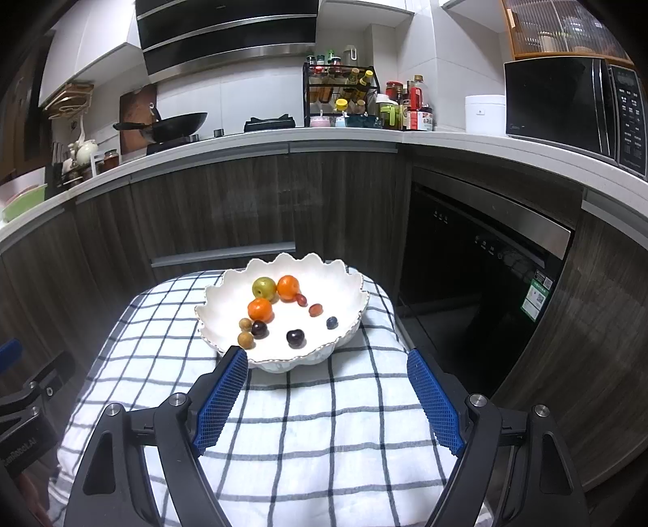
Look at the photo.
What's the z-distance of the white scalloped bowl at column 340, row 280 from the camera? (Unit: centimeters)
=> I'd estimate 45.9 centimeters.
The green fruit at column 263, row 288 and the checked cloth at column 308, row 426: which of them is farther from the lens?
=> The green fruit is further.
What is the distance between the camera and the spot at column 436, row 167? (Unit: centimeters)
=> 59.5 centimeters or so.
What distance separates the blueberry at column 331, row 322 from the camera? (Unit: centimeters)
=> 39.8 centimeters from the camera.
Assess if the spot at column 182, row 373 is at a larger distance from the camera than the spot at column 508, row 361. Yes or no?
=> No
